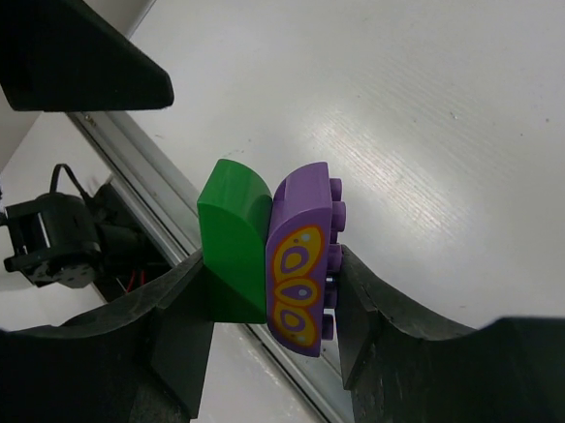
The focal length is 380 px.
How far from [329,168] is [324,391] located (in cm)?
22.4

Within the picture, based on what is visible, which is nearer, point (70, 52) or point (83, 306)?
point (70, 52)

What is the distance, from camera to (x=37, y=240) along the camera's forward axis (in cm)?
35.2

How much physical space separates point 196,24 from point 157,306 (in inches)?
19.76

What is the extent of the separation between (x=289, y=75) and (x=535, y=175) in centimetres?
26.9

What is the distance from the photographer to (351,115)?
39.6 centimetres

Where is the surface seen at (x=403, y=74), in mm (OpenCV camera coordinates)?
(123, -139, 378)

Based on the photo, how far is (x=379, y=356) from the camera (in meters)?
0.070

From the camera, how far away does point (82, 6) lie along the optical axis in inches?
5.40

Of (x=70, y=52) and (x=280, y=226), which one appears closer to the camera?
(x=280, y=226)

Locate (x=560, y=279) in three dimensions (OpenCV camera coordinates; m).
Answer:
(0.228, 0.056, 0.304)

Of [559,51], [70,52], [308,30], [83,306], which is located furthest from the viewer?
[83,306]

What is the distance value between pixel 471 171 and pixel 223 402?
34.4 cm

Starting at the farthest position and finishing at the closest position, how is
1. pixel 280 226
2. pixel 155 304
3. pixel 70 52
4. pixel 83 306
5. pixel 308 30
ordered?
pixel 83 306 > pixel 308 30 > pixel 70 52 > pixel 280 226 > pixel 155 304

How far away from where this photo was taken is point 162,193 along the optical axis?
489mm

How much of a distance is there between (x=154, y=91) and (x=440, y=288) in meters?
0.297

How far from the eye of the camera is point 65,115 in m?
0.569

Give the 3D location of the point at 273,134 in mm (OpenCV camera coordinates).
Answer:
(-10, -88, 431)

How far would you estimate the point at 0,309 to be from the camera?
1.910ft

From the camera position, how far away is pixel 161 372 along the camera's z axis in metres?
0.081

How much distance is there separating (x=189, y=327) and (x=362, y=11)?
408mm

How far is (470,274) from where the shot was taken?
1.089 ft

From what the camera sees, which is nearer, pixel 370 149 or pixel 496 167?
pixel 496 167
